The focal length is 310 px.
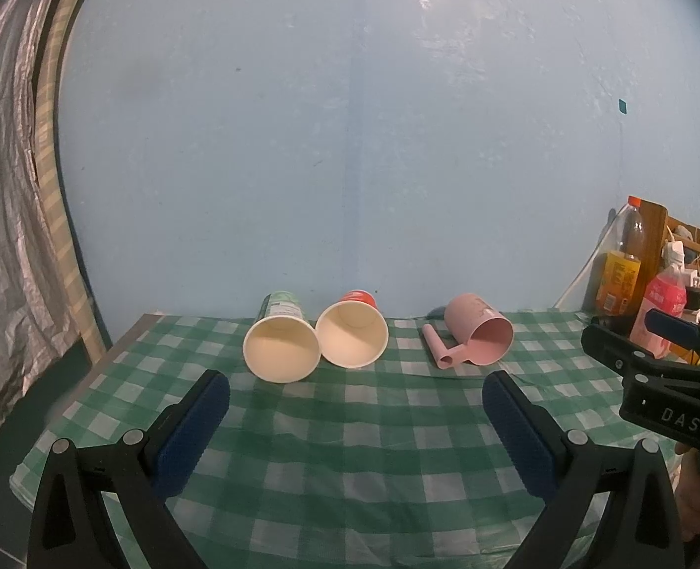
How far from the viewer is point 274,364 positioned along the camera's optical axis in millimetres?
348

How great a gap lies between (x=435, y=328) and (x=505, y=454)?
0.258 m

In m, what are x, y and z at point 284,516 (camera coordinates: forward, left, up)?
(0.182, 0.051, -0.180)

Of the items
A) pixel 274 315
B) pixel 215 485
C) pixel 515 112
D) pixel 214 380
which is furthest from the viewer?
pixel 515 112

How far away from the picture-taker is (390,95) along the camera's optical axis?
376 mm

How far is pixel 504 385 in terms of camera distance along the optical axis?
0.089m

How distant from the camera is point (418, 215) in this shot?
445mm

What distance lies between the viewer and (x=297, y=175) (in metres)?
0.412

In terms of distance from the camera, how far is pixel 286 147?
396mm

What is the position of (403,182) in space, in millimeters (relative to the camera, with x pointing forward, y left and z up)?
(426, -78, 149)

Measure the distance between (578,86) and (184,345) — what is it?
2.682 ft

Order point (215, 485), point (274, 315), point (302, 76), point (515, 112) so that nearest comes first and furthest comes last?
point (215, 485) < point (274, 315) < point (302, 76) < point (515, 112)

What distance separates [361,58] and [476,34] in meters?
0.202

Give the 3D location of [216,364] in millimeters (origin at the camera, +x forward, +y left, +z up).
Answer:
(359, 173, -104)

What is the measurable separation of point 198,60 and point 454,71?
39.5 centimetres

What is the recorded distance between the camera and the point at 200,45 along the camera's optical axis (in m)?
0.319

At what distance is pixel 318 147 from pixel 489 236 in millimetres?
307

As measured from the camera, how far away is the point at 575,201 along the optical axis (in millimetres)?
449

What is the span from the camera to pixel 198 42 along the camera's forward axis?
31.7cm

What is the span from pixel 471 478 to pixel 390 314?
31.7 cm

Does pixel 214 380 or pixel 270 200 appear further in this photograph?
pixel 270 200

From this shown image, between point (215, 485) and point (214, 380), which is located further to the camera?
point (215, 485)

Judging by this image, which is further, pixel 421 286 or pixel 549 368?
pixel 421 286
